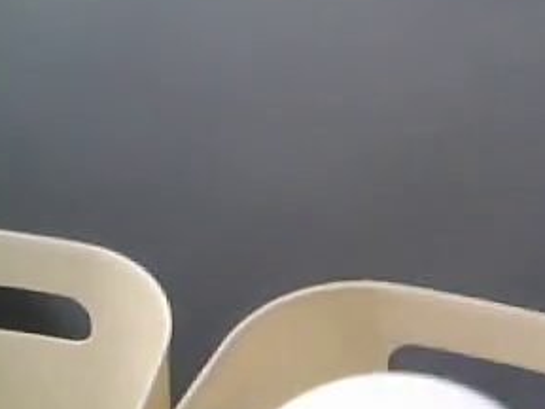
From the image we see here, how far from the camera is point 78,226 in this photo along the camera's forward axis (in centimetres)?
86.8

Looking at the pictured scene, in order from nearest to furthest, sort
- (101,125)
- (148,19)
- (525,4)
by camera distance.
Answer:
(525,4)
(148,19)
(101,125)

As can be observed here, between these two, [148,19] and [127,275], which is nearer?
[127,275]

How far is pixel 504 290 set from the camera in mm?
730

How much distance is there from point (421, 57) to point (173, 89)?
204 millimetres

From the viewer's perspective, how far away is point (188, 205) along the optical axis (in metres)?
0.81

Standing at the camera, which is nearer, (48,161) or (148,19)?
(148,19)

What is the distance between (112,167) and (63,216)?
8.8cm

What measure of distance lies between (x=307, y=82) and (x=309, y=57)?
20 mm

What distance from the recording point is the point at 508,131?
2.134 feet

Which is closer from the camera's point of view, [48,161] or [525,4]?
[525,4]

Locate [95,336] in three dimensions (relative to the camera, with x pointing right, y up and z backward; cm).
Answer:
(-7.0, -5.3, -38.8)

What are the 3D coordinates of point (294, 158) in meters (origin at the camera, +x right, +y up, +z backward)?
(0.017, 0.036, -0.735)

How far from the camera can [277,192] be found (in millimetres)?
760

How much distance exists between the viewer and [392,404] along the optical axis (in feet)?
0.34

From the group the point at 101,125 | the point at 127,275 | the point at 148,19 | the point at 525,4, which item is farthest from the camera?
the point at 101,125

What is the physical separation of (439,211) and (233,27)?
0.674 ft

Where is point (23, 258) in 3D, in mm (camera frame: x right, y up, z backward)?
(-96, -21, -381)

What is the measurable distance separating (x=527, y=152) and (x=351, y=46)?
14.7 cm

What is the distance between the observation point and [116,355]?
0.39 metres

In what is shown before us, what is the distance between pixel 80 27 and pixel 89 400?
0.40 meters

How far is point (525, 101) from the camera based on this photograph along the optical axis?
633mm

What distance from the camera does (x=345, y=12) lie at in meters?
0.65
